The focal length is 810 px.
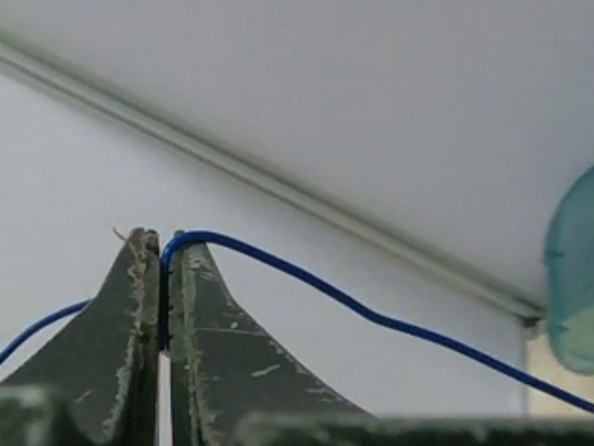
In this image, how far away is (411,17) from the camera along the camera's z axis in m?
0.828

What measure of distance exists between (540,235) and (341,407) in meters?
0.986

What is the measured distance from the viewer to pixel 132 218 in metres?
0.900

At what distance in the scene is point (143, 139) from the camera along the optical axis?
963 millimetres

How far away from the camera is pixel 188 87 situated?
3.090 ft

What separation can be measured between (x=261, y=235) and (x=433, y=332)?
0.791ft

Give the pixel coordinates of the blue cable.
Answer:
[409,328]

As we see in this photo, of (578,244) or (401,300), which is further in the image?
(401,300)

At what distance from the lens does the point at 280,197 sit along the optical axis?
101.0 cm

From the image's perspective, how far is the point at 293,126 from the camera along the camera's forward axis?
0.959 metres

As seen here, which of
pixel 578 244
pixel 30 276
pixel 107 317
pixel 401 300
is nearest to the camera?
pixel 107 317

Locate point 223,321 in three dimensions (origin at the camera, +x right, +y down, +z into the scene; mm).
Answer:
(-9, 12, 102)

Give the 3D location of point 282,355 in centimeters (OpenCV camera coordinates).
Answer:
(-0.2, 1.5, 9.3)

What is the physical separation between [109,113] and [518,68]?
0.458 metres

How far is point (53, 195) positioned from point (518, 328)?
2.004 ft

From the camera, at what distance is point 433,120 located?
3.019 feet

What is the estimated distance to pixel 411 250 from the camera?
1059mm

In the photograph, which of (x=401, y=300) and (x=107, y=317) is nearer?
(x=107, y=317)
